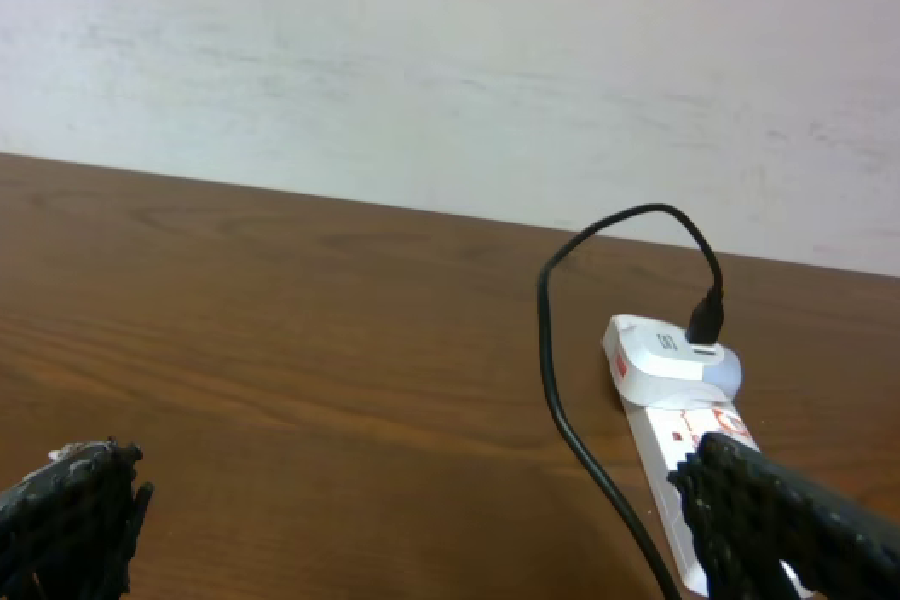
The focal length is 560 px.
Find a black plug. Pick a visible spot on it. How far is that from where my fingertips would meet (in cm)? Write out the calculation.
Where the fingertips would meet: pixel (397, 493), depth ≈ 9.5 cm
Black plug: pixel (708, 316), depth ≈ 33.3 cm
Forward = object depth - fingertip depth = 33.3 - 9.5 = 23.8 cm
Right of the fingertips ≈ 18.7 cm
Down from the fingertips ≈ -1.9 cm
Straight-line distance = √(forward² + right² + down²) = √(23.8² + 18.7² + (-1.9)²) = 30.3 cm
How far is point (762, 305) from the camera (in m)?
0.494
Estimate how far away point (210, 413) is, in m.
0.331
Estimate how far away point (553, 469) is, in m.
0.315
